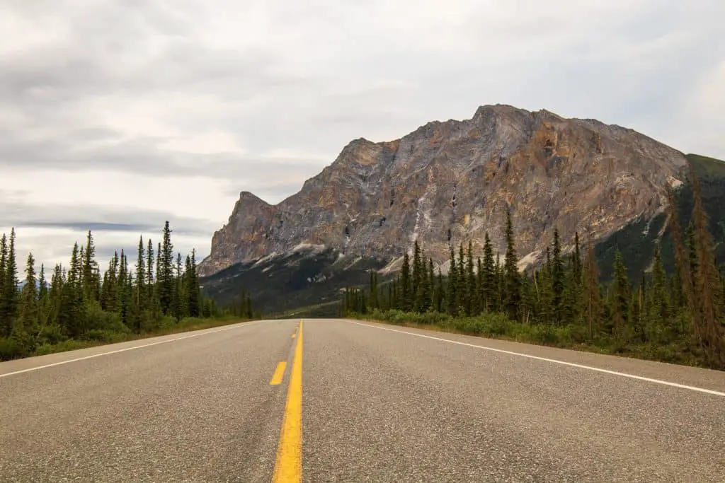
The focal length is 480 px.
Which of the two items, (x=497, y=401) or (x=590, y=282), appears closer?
(x=497, y=401)

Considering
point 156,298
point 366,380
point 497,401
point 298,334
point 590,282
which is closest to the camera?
point 497,401

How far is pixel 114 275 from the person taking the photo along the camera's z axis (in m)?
69.9

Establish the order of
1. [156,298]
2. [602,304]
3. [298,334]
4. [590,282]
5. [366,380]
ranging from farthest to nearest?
[156,298]
[602,304]
[590,282]
[298,334]
[366,380]

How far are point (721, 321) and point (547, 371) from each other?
6769mm

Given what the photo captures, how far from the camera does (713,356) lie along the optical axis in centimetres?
1073

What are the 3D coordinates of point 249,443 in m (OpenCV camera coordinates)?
(-0.96, 1.71, 4.04)

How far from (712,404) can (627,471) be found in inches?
126

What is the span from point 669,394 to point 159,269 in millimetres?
73676

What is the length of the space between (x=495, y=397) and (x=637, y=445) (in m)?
2.13

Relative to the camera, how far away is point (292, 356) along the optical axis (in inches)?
447

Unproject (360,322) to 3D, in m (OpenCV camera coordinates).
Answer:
(-0.17, 7.74, 45.75)

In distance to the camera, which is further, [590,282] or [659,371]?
[590,282]

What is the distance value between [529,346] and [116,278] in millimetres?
69612

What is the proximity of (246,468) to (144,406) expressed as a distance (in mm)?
2972

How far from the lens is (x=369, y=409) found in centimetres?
539

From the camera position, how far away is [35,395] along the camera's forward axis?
6730 millimetres

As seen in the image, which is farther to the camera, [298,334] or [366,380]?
[298,334]

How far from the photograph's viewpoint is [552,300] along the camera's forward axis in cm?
5662

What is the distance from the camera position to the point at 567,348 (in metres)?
15.3

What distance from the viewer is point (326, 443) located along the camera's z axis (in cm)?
403

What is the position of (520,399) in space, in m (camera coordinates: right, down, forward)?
(1.97, 1.97, 5.96)

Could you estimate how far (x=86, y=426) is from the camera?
15.7 ft
